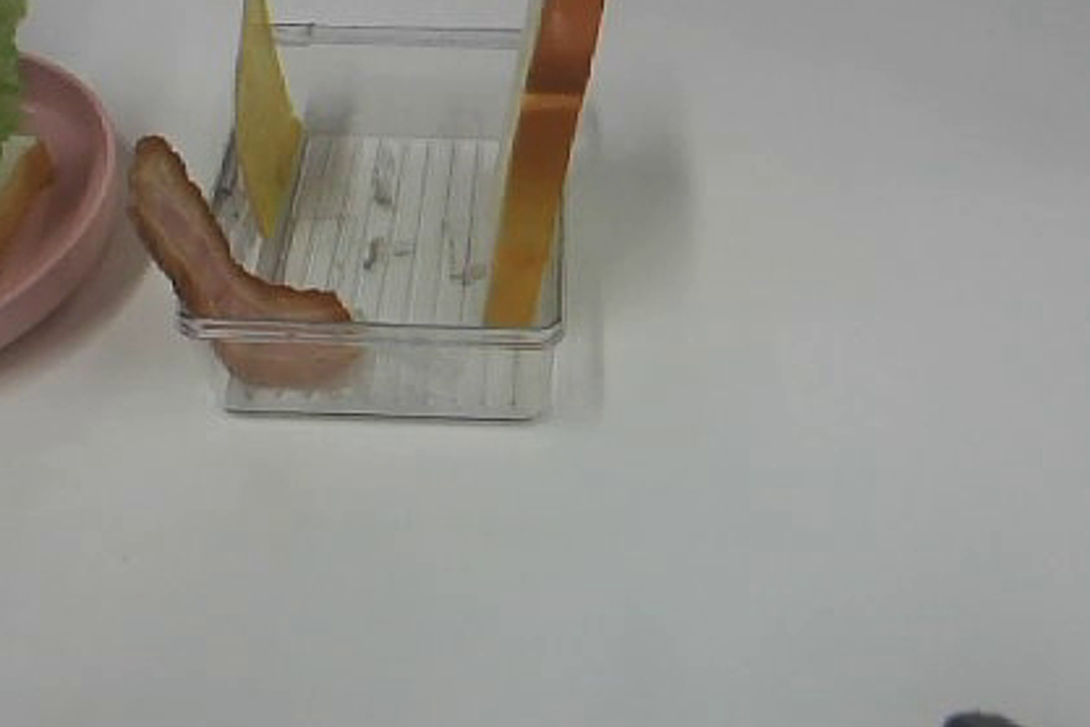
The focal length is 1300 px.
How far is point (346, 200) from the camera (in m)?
0.559
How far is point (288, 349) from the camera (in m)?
0.454
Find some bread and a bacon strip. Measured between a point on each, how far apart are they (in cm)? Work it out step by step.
Bread: at (565, 14), depth ≈ 42.5 cm
Bacon strip: at (181, 236), depth ≈ 43.8 cm
Gap across the image ≈ 14.5 cm
Depth gap = 43.8 - 42.5 = 1.3 cm
Total distance = √(gap across the image² + depth gap²) = √(14.5² + 1.3²) = 14.6 cm
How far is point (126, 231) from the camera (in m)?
0.546
